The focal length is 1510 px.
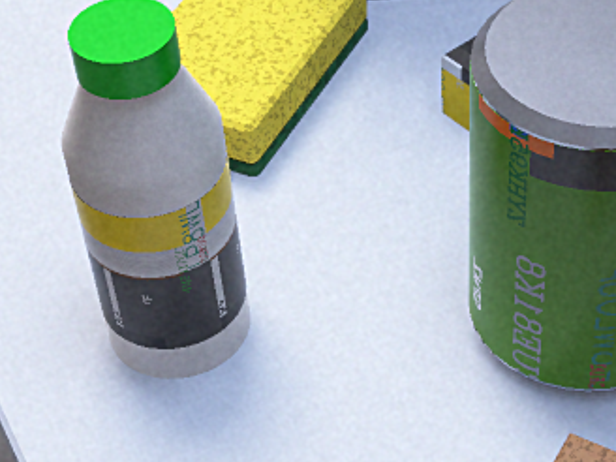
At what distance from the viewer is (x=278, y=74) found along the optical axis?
551mm

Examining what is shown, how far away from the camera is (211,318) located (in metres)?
0.47

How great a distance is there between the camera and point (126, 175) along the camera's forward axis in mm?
424

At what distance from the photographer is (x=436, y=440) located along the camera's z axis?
46.3 cm

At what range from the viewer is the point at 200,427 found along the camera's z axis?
0.47m

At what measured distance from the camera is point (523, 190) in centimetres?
41.8
